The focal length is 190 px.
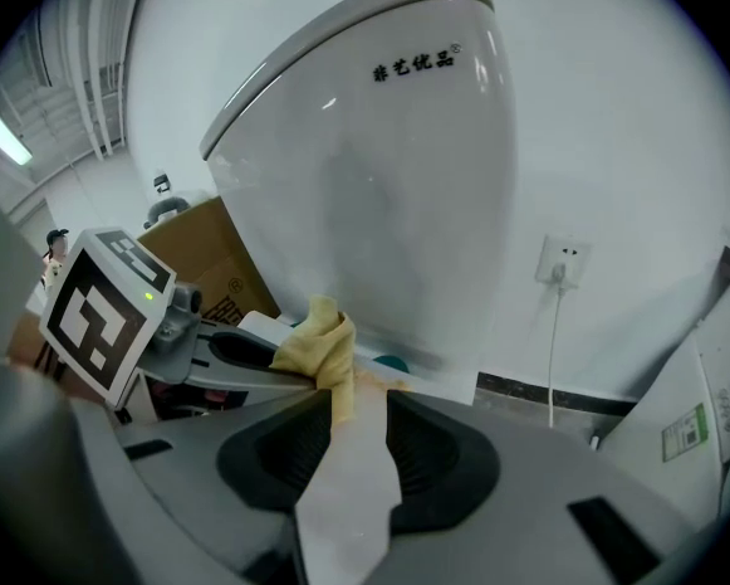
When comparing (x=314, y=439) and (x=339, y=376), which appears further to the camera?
(x=339, y=376)

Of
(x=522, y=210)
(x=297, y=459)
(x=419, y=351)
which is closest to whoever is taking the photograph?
(x=297, y=459)

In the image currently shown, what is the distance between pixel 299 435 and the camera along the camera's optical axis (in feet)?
0.24

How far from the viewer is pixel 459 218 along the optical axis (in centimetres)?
11.1

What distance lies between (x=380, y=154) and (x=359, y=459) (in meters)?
0.23

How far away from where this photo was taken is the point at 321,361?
0.476ft

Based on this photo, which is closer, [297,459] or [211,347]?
[297,459]

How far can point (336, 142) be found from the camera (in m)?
0.11

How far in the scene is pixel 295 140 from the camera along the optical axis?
126 mm

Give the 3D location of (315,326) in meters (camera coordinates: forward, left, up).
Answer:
(0.150, 0.040, -0.028)

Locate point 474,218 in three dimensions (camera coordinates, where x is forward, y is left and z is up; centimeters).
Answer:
(10.6, -6.9, 4.6)

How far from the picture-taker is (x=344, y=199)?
0.14 m

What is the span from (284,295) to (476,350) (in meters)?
0.29

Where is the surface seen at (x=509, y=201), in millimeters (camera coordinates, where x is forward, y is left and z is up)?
(92, -87, 54)

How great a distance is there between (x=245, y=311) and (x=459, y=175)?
1.569ft

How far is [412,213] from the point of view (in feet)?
0.41

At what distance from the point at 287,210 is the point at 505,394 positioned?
726 millimetres

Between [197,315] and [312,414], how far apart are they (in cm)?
13.7

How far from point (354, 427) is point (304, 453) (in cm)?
8.5

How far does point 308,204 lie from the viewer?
0.535ft

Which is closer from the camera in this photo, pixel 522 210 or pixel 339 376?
pixel 522 210

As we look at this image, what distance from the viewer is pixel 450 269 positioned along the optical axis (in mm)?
136

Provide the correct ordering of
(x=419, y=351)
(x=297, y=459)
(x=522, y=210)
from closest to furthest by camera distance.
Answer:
(x=297, y=459), (x=522, y=210), (x=419, y=351)
